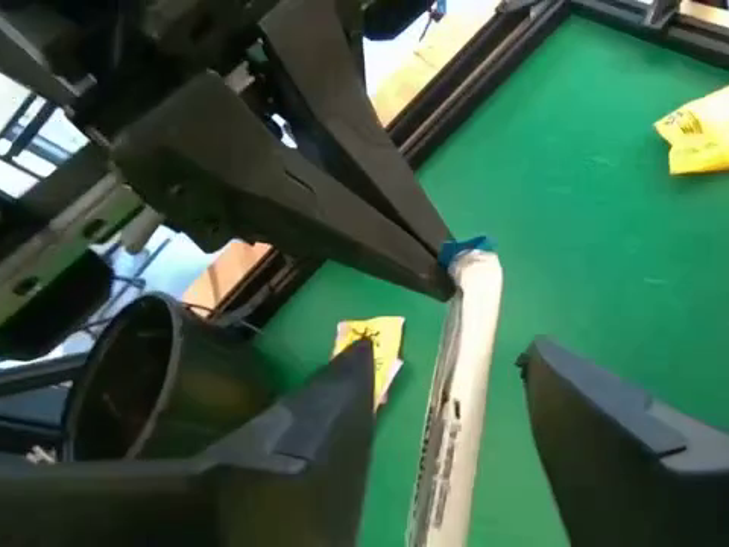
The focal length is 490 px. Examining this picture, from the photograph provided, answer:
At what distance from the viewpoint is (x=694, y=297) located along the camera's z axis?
0.291m

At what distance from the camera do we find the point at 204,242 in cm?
14.4

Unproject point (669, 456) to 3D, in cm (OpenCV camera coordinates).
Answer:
(3.6, 2.2, 5.5)

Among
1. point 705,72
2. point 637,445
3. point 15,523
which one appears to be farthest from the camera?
point 705,72

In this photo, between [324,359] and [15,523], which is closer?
[15,523]

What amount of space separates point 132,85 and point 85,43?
0.040 feet

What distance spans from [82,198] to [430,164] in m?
0.419

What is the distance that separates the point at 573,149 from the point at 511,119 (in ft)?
0.278

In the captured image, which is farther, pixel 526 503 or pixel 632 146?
pixel 632 146

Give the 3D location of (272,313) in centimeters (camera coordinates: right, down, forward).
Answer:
(-10.3, 4.6, 57.4)

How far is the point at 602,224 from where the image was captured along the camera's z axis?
35.4cm

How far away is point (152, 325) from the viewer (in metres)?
0.517

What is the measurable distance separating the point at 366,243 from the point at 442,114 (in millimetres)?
433

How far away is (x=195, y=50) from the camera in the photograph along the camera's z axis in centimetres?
12.1

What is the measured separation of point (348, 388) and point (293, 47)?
83 mm

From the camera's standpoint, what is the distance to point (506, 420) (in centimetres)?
33.9

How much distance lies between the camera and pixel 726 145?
11.88 inches

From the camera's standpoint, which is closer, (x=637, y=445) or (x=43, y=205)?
(x=637, y=445)

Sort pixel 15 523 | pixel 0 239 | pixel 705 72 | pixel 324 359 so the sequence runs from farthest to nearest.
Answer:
pixel 324 359
pixel 705 72
pixel 0 239
pixel 15 523

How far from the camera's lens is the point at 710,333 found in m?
0.277

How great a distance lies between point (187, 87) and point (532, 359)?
9.3 centimetres

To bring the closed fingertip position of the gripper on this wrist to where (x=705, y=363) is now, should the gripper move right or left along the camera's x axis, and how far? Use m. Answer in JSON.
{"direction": "right", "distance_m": 0.182}

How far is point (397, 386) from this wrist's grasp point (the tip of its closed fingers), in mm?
316

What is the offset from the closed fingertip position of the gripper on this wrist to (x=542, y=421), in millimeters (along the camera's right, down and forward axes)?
(12, 9, -19)

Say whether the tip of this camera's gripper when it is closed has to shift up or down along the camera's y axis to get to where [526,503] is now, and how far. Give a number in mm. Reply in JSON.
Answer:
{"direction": "down", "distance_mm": 130}

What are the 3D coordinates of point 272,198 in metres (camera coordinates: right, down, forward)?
(-0.021, -0.018, 0.118)

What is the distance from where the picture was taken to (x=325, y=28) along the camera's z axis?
0.396 ft
